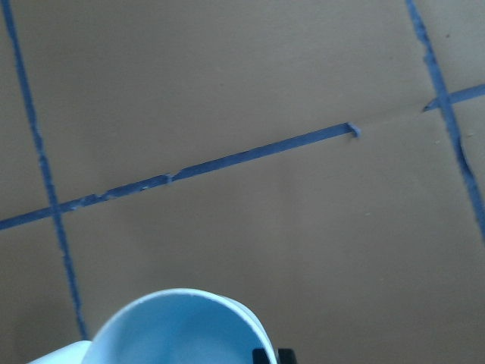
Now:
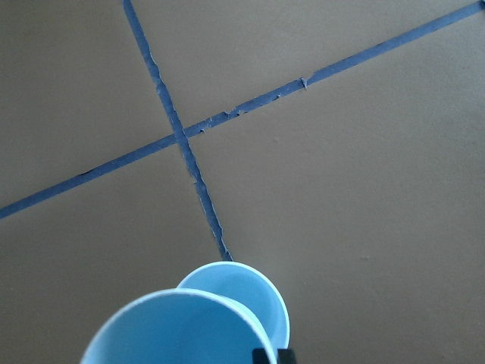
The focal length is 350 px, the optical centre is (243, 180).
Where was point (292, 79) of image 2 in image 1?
[159, 173]
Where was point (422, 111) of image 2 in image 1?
[266, 225]
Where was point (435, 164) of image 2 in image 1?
[266, 276]
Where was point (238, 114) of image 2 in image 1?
[107, 198]
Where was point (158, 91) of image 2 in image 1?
[40, 163]
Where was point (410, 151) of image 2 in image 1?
[247, 260]
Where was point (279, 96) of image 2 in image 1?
[145, 188]
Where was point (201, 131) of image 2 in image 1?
[74, 209]
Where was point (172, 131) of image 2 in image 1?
[48, 205]
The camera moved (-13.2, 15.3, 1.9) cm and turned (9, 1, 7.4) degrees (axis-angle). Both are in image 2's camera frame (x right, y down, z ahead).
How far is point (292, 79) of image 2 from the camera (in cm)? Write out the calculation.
Match in image 1: (159, 173)
Lens distortion: small
Corrected for the turn = (159, 173) rotated by (-9, -1, -7.4) degrees = (155, 240)
Disparity in y = 240 - 79 = 161 px
Pixels from centre = 240 - 180 = 60 px
Depth = (focal length * move down - pixels from centre * move ahead) / disparity = (350 * 15.3 - 60 * 1.9) / 161 = (5355 - 114) / 161 = 5241 / 161 = 32.6 cm
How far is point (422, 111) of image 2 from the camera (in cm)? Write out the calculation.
Match in image 1: (266, 225)
Lens distortion: small
Corrected for the turn = (266, 225) rotated by (-9, -1, -7.4) degrees = (270, 279)
Disparity in y = 279 - 111 = 168 px
Pixels from centre = 279 - 180 = 99 px
Depth = (focal length * move down - pixels from centre * move ahead) / disparity = (350 * 15.3 - 99 * 1.9) / 168 = (5355 - 188.1) / 168 = 5166.9 / 168 = 30.8 cm
